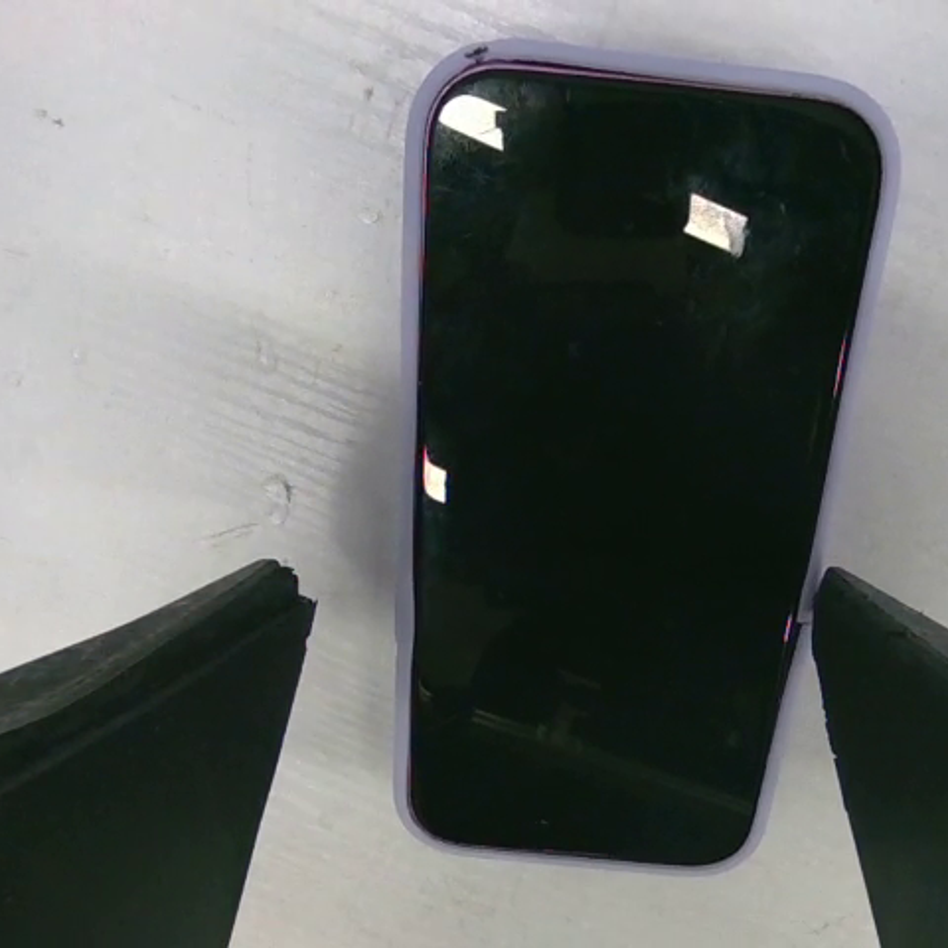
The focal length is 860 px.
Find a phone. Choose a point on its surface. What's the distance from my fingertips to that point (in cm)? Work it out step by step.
Where the fingertips would meet: at (550, 582), depth ≈ 14.9 cm
Phone: at (627, 455), depth ≈ 14.5 cm
Ahead = object depth - fingertip depth = 14.5 - 14.9 = -0.4 cm
Right of the fingertips ≈ 1.3 cm
Down from the fingertips ≈ -2.2 cm
Distance = sqrt(ahead^2 + right^2 + down^2) = sqrt((-0.4)^2 + 1.3^2 + (-2.2)^2) = 2.6 cm
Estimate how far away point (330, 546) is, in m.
0.169
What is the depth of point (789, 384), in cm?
14.0
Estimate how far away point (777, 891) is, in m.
0.191
